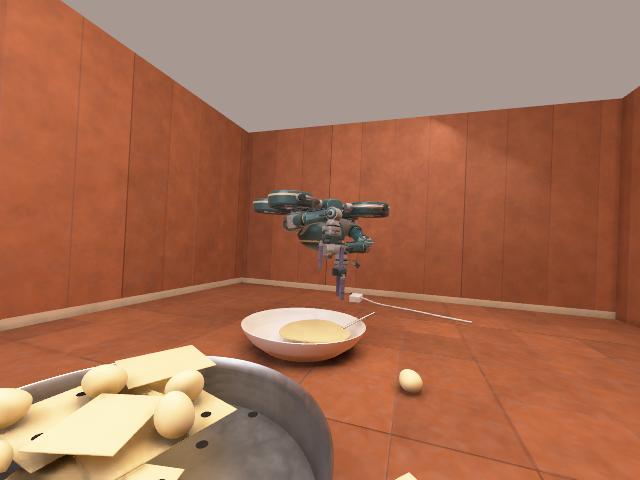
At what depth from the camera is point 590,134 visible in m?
2.417

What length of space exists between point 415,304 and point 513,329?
2.650 feet

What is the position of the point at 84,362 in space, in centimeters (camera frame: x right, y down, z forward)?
(-94.6, 49.2, 112.9)

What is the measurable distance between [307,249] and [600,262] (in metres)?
2.643

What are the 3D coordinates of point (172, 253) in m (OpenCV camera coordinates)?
(-1.282, 0.117, 2.443)

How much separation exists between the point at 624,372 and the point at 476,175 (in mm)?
1866

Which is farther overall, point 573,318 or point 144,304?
point 573,318

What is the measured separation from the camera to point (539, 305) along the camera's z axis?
2.499m

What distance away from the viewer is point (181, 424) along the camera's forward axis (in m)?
0.557

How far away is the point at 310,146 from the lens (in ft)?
10.557

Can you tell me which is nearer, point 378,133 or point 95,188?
point 95,188

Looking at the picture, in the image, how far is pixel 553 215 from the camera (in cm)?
248.4

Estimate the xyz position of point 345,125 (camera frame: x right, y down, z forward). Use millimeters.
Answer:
(281, -1261, 3095)

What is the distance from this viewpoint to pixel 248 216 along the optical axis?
3448mm

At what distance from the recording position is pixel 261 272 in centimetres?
337.3

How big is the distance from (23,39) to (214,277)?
2.134m

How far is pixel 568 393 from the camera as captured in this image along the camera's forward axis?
3.457ft

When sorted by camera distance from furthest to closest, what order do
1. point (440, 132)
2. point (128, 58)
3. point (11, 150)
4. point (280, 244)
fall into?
point (280, 244) → point (440, 132) → point (128, 58) → point (11, 150)

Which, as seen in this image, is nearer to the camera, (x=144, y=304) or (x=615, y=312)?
(x=144, y=304)

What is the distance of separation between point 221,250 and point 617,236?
11.916 ft

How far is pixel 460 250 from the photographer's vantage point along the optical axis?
2.708m

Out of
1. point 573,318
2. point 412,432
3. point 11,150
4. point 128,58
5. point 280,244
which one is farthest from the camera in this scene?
point 280,244

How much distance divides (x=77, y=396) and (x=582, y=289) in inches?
130.42
